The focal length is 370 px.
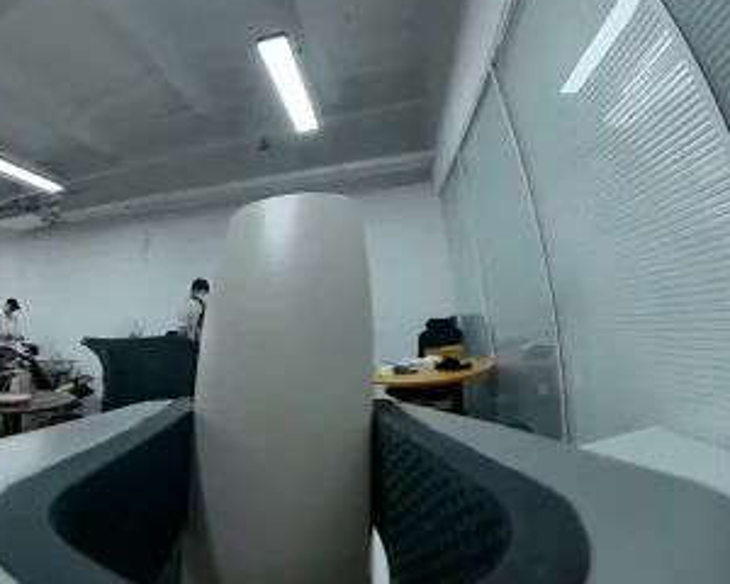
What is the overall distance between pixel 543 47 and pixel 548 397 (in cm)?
162.3

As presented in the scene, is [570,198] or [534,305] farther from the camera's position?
[534,305]

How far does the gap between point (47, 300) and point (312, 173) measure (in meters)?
4.339

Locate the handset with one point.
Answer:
(283, 514)

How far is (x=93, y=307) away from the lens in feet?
13.569

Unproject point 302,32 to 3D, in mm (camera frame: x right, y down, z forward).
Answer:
(-470, -2267, 2704)

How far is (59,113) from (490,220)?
14.496ft

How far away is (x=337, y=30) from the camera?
8.728 ft

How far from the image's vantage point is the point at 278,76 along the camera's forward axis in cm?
213.4

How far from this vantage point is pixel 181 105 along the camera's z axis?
3324mm

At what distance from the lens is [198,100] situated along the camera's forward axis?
324.9 centimetres

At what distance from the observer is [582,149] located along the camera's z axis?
1194 millimetres

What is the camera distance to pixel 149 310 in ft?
13.471

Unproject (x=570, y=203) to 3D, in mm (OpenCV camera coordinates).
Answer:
(816, -320, 1374)

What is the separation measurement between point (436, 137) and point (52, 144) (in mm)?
4652

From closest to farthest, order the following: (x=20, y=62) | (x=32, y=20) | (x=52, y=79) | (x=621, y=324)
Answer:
(x=621, y=324) < (x=32, y=20) < (x=20, y=62) < (x=52, y=79)

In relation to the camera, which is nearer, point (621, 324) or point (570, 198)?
point (621, 324)

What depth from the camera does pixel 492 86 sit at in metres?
1.822
